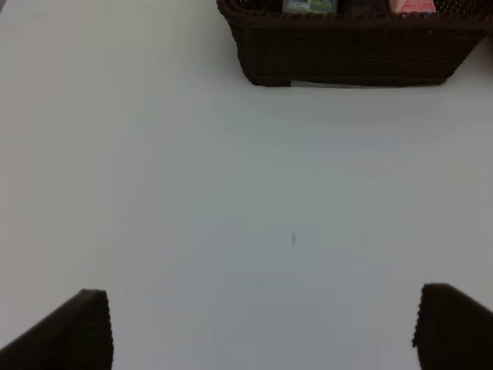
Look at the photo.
**Question:** What forward distance along the gripper's pointing direction separates the fingertips from the dark basket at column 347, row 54?
**Answer:** 15.8 inches.

**Question:** Relative to the hand, does the dark basket fall on the left or right?
**Answer:** Right.

